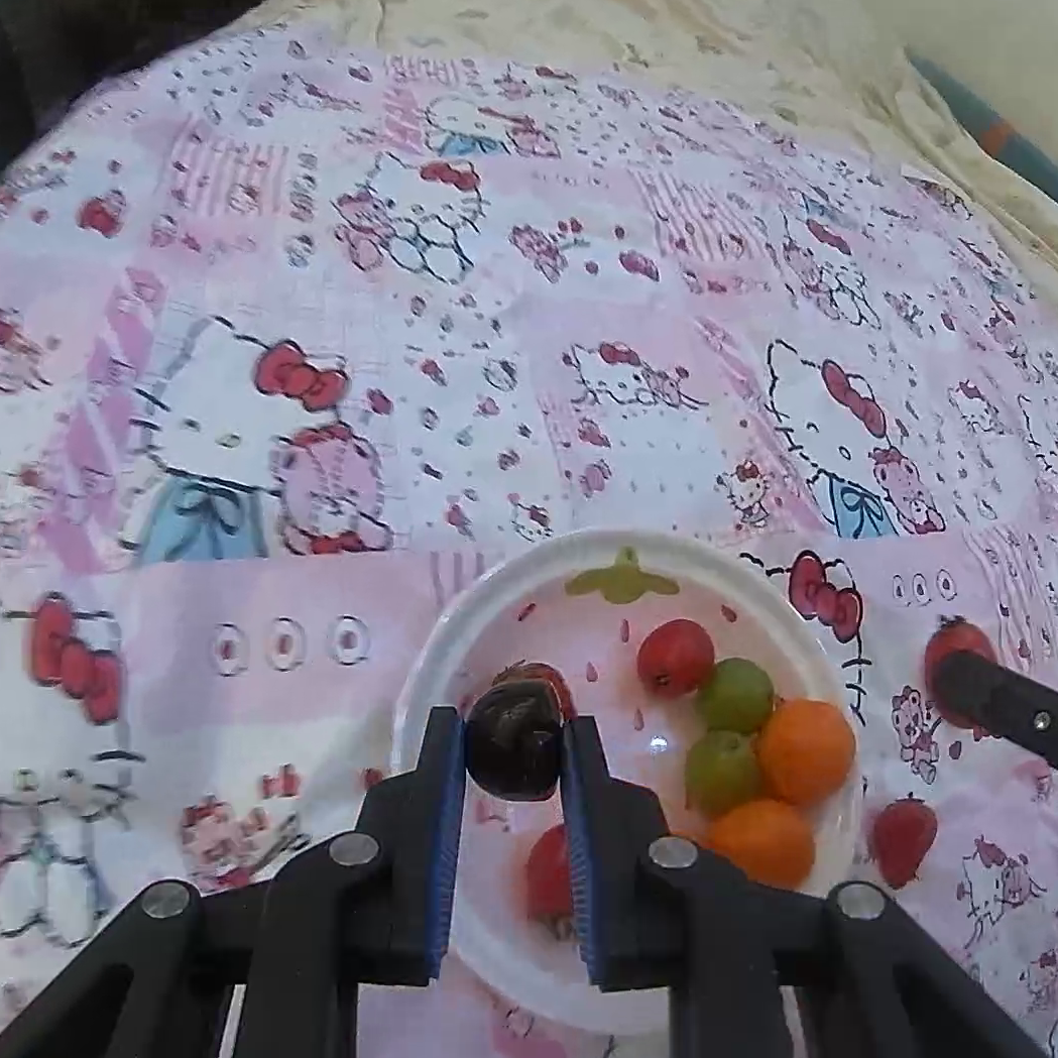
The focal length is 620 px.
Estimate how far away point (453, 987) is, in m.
0.175
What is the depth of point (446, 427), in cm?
26.7
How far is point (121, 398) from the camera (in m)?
0.219
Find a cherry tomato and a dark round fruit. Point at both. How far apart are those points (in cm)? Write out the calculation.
Cherry tomato: at (676, 659), depth ~ 23.5 cm
Dark round fruit: at (513, 727), depth ~ 11.2 cm
Offset across the image ~ 6.4 cm
Depth offset = 23.5 - 11.2 = 12.3 cm
Straight-line distance = sqrt(offset across the image**2 + depth offset**2) = sqrt(6.4**2 + 12.3**2) = 13.9 cm
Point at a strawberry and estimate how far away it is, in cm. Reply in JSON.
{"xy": [906, 827], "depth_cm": 21.9}
